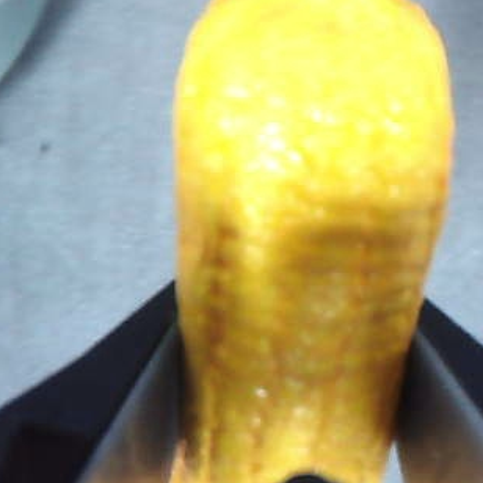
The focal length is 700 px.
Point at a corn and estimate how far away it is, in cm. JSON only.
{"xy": [314, 105], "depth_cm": 8.8}
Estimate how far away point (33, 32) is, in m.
0.369
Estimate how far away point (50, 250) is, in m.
0.369
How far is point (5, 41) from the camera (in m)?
0.320
